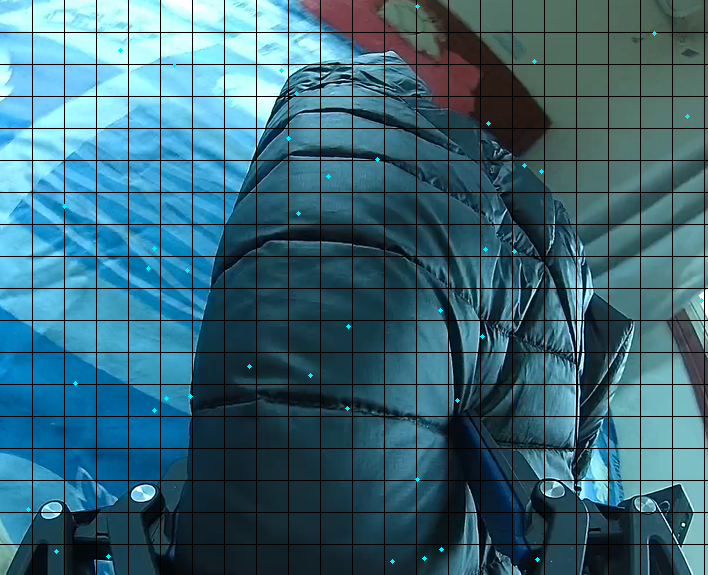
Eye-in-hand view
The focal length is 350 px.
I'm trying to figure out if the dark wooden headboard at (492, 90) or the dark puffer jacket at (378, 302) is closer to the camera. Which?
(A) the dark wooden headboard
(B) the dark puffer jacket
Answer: B
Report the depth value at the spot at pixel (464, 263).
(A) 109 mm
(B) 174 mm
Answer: A
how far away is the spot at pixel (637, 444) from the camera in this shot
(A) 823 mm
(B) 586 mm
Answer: B
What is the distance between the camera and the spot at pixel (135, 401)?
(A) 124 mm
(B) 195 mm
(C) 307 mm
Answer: A
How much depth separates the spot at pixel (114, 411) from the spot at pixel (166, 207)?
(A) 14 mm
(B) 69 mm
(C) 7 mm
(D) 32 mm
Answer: B
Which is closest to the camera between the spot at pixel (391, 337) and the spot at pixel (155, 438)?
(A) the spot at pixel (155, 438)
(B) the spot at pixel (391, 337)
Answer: B
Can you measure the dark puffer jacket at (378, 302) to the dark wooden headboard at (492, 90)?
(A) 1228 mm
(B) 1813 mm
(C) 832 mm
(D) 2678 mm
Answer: B
